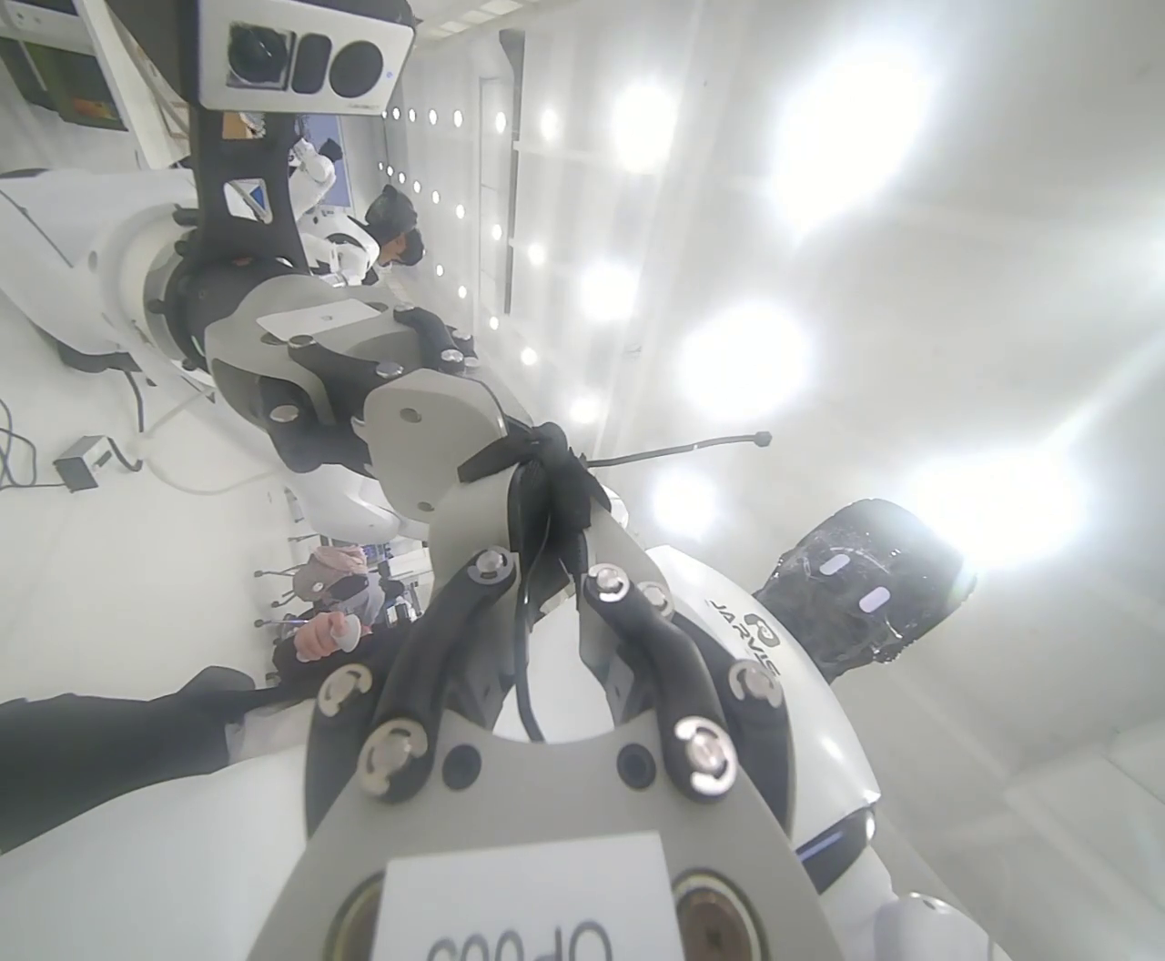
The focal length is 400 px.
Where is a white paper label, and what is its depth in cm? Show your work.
Location: (592, 899)
Edge pixels: (382, 896), (672, 896)
Apparent size = 672 − 382 = 290 px
True size ≈ 3.4 cm
Depth = focal length × true size ÷ apparent size = 400 × 3.4 ÷ 290 = 4.7 cm
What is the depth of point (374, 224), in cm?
200.6
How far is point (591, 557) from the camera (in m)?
0.101
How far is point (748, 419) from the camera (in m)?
3.970
